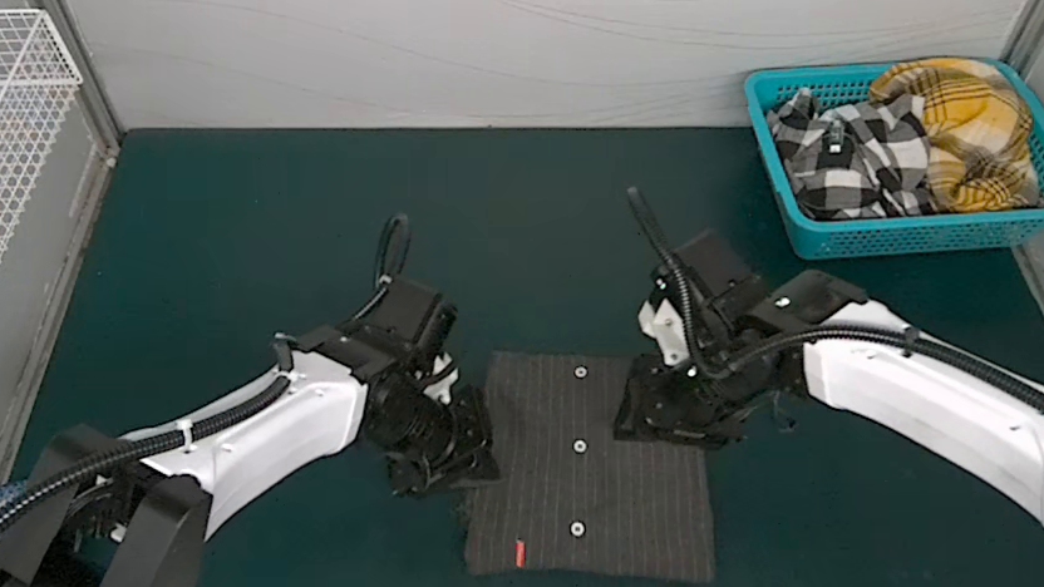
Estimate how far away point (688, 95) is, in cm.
125.4
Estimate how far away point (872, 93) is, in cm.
118.1
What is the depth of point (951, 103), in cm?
110.4
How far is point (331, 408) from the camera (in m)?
0.605
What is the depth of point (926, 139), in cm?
110.5
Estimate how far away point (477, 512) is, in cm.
87.4
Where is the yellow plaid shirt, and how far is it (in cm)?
(978, 122), 108.1 cm
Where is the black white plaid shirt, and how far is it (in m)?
(863, 159), 1.086 m
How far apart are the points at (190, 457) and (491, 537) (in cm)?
42.4
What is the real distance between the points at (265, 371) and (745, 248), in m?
0.701
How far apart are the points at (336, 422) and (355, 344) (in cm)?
7.7
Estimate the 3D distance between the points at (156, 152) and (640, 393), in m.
0.815
